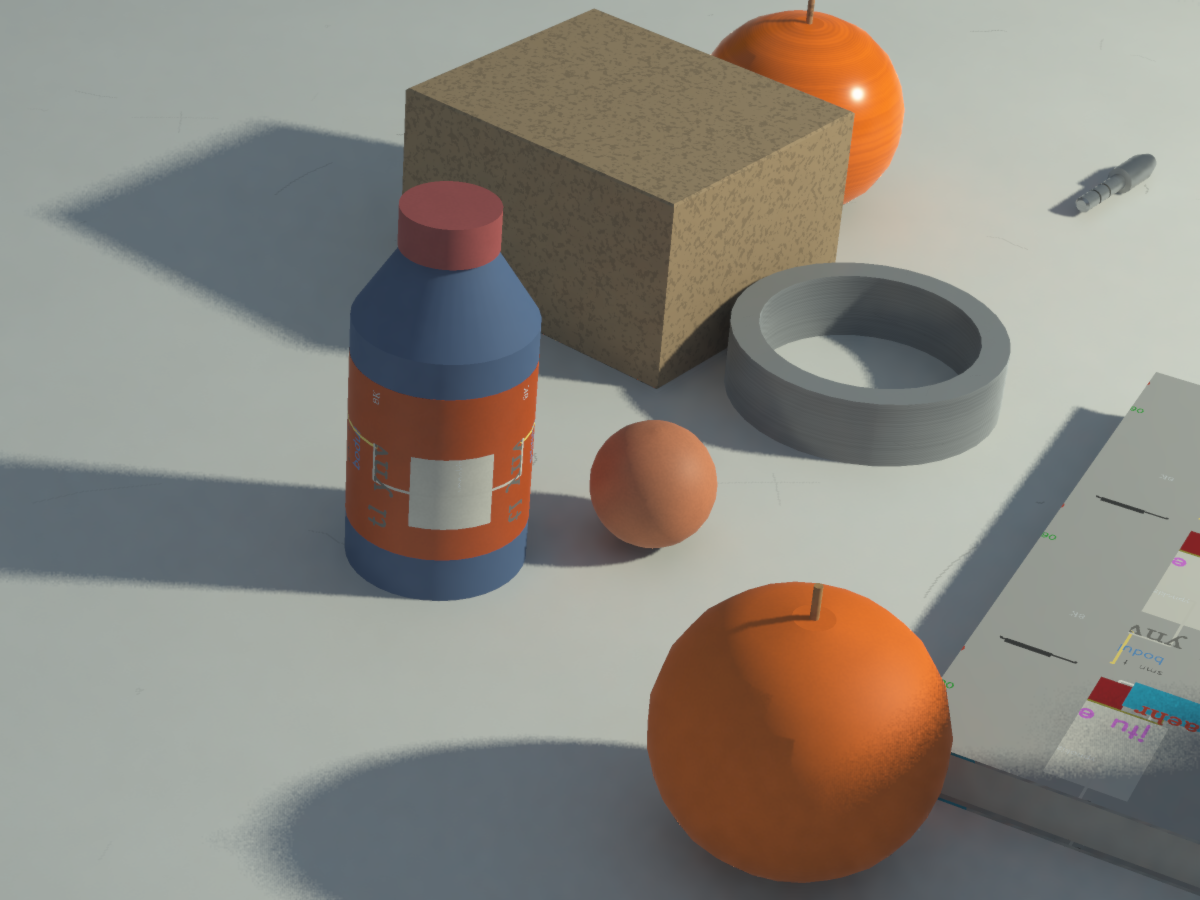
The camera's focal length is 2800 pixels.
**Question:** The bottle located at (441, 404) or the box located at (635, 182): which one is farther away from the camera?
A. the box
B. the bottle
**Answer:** A. the box

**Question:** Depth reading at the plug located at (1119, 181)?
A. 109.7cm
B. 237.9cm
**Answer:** A. 109.7cm

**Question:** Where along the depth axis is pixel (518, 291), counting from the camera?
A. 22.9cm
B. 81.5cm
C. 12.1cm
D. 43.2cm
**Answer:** B. 81.5cm

